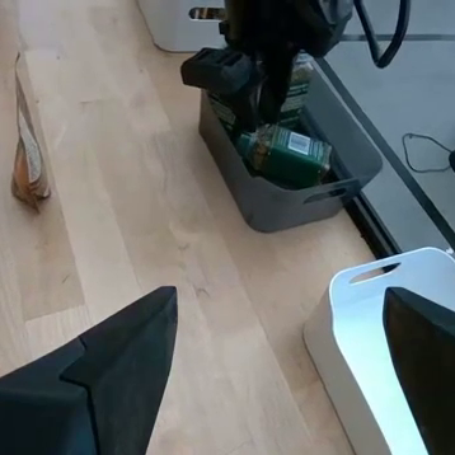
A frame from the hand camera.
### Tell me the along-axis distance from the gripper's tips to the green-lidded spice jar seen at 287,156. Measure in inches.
14 in

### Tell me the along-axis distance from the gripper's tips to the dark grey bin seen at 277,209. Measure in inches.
11 in

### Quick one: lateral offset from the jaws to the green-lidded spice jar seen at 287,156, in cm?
right by 4 cm

